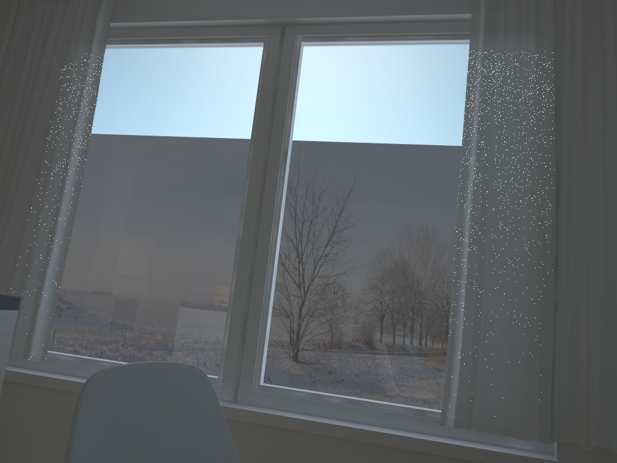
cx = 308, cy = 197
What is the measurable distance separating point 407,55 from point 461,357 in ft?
4.80

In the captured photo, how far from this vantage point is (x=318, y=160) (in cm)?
267

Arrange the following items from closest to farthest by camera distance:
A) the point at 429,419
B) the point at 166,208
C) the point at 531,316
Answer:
1. the point at 531,316
2. the point at 429,419
3. the point at 166,208

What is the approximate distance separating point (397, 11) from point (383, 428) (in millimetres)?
1945

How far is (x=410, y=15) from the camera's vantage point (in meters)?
2.63

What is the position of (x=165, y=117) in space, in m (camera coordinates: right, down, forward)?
(-0.78, -0.44, 2.92)

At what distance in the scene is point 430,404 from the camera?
230 centimetres

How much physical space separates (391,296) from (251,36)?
1.55 metres

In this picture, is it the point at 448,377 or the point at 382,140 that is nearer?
the point at 448,377

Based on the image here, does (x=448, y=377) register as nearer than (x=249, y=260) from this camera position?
Yes

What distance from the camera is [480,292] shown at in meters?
2.22

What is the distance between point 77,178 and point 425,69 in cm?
189

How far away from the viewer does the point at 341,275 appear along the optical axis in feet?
8.25

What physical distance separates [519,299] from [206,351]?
57.2 inches

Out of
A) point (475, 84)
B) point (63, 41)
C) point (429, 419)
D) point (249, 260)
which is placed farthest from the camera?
point (63, 41)

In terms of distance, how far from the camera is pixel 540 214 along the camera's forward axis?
219 centimetres

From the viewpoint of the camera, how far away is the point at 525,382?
2.04 m

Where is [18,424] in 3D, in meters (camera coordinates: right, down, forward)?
(-1.43, 1.12, 2.62)

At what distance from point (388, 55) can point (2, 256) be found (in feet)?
7.26

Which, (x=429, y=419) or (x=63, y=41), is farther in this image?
(x=63, y=41)

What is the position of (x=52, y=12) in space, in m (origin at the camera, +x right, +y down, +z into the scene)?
(-1.49, -1.08, 3.11)

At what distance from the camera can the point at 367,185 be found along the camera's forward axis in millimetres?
2579

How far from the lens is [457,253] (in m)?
2.30
